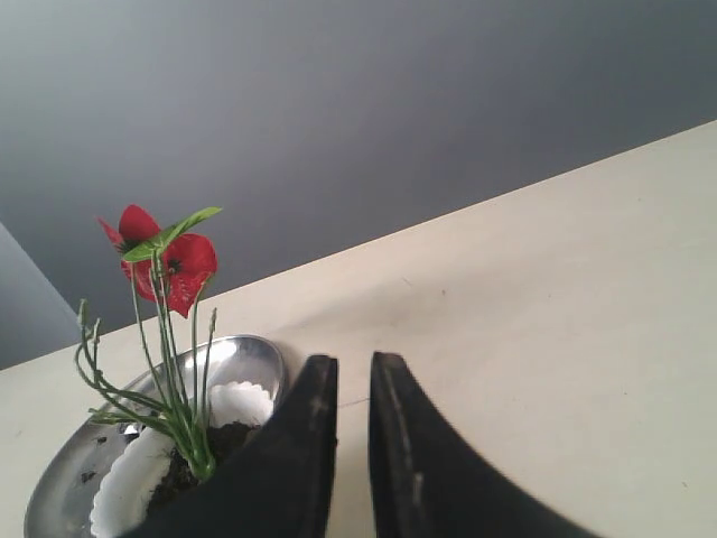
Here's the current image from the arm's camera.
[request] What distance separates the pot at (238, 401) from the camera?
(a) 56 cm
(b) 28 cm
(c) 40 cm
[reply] (c)
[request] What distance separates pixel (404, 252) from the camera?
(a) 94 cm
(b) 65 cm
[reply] (b)
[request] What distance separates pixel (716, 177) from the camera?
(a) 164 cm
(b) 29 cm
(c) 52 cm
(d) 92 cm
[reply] (c)
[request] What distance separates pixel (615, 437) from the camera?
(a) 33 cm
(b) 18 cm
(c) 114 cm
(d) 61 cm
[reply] (a)
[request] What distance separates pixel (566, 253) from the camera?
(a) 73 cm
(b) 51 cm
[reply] (b)
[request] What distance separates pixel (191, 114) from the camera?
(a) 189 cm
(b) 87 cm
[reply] (b)
